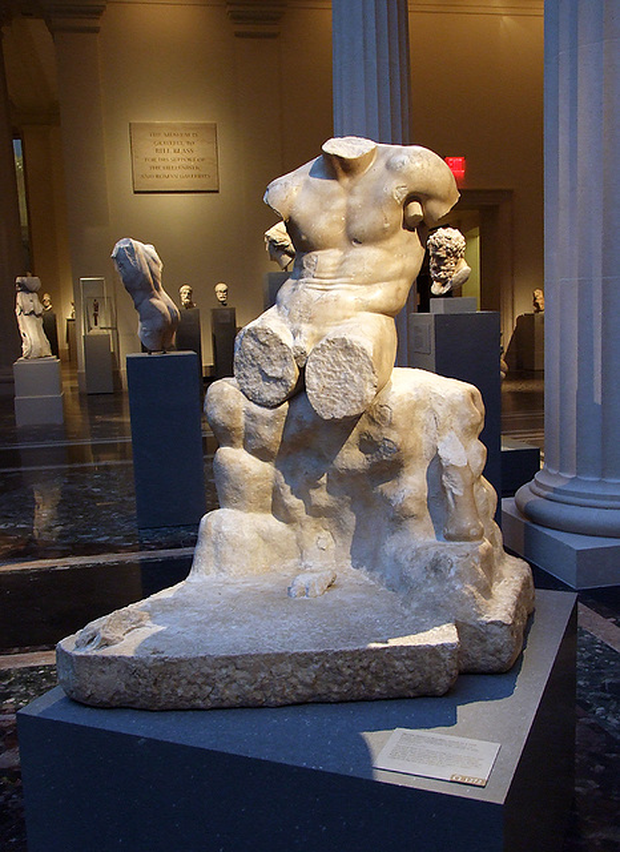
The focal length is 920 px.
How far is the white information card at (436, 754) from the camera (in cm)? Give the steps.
Opposite edges: (381, 748), (492, 768)
True span ≈ 25.2 cm
Apparent span = √((492 - 381)² + (768 - 748)²) = 113 px
Distance from the camera = focal length · true span / apparent span = 920 · 25.2 / 113 = 205.2 cm
